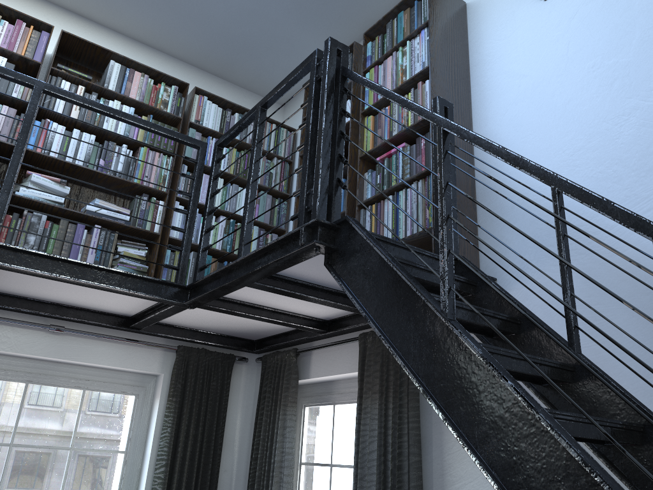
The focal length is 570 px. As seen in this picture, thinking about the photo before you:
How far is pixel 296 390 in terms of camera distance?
338 cm

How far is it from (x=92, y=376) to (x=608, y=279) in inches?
115

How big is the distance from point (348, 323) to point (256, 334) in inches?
34.1

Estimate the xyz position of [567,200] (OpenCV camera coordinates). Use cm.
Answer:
(97, -9, 226)

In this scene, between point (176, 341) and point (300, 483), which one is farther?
point (176, 341)

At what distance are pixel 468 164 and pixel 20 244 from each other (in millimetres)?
2565

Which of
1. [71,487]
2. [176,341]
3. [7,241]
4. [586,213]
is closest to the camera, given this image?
[586,213]

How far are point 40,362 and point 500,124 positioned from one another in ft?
9.45

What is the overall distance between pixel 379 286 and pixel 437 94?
4.41 ft

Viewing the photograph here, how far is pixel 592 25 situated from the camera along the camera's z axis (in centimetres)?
240

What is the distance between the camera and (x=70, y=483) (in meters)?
3.23

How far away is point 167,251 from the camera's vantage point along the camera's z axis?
3.54m

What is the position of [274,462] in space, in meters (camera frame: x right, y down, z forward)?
(-0.30, 1.38, 3.26)

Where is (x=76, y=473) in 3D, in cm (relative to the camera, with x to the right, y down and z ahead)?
(-144, 145, 327)

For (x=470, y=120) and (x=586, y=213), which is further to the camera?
(x=470, y=120)

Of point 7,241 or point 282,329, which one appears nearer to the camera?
point 7,241

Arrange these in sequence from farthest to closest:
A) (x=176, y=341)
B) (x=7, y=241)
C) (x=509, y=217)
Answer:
(x=176, y=341)
(x=7, y=241)
(x=509, y=217)

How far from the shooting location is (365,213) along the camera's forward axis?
2.93 meters

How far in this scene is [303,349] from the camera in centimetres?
339

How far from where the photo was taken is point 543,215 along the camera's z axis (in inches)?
92.0

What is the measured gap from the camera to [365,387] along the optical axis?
2.78m

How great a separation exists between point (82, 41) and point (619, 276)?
3.35m

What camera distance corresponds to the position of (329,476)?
3229 millimetres
